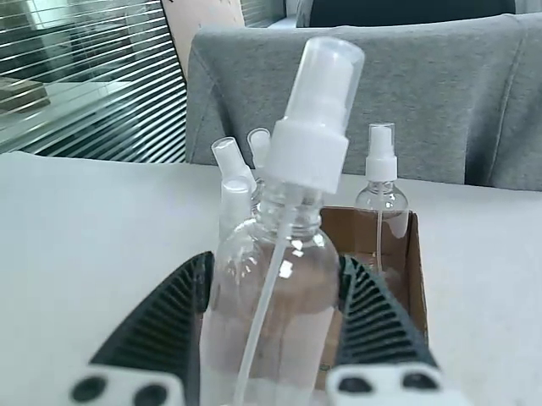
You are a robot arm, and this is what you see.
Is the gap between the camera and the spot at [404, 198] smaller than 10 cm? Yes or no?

No.

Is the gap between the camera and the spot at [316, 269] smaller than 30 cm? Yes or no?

Yes.

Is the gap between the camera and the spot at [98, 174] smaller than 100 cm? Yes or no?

Yes.

